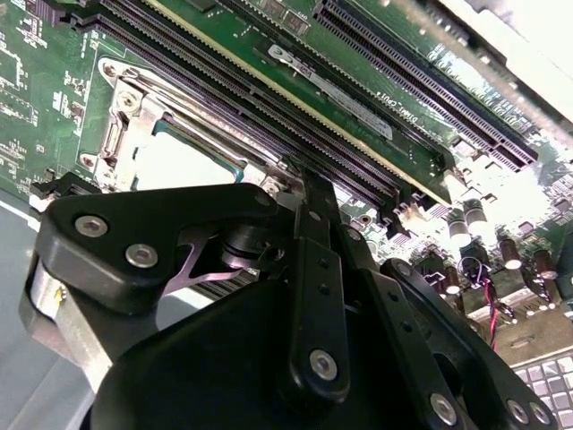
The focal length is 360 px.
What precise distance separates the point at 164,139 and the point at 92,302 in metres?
0.09

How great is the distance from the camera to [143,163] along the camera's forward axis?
0.534 feet

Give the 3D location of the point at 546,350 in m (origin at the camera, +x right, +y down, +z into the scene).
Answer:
(0.108, 0.057, 0.145)

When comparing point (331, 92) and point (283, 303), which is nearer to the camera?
point (283, 303)

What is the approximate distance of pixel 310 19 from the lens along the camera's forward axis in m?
0.12

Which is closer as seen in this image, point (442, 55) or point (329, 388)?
point (329, 388)

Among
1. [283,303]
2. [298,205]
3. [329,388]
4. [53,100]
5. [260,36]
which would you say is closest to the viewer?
[329,388]

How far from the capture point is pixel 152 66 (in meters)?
0.14

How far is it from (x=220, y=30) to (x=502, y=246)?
14.3 cm

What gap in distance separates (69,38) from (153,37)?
3.9 centimetres

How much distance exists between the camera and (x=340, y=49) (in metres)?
0.12

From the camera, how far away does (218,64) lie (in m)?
0.13

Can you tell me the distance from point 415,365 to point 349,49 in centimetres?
9.7

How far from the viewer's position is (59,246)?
69 millimetres

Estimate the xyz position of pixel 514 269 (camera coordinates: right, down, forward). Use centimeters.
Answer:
(10.4, 2.6, 16.0)

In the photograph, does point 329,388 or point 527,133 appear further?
point 527,133

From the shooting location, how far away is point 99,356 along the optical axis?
6.7 centimetres

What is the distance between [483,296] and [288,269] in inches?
4.80

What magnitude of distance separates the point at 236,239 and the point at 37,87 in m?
0.12

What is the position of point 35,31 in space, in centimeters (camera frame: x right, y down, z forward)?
(-9.9, -7.2, 13.9)

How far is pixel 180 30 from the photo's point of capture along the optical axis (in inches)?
4.92

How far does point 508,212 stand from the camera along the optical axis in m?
0.15

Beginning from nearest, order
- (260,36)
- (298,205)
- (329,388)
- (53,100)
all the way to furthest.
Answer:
1. (329,388)
2. (260,36)
3. (298,205)
4. (53,100)
